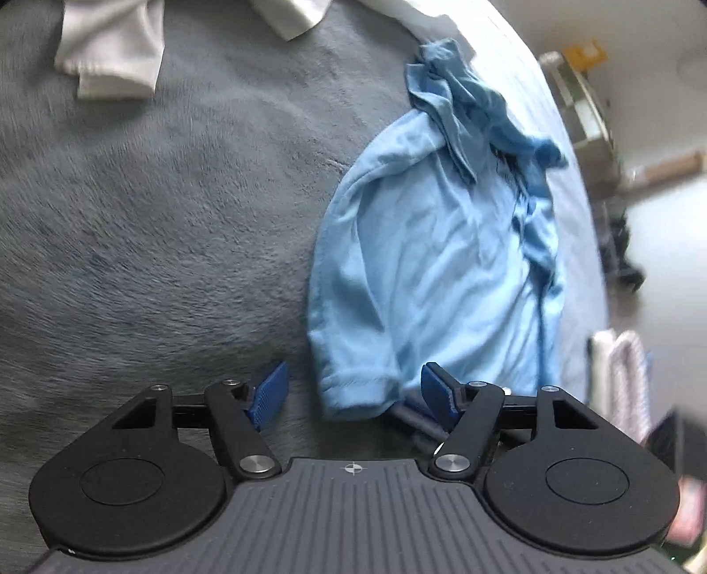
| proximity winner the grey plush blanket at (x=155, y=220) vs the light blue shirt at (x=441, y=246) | The grey plush blanket |
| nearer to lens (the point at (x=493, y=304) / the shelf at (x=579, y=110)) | The point at (x=493, y=304) |
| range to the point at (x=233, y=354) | 14.1 cm |
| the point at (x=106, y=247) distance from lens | 11.0 cm |
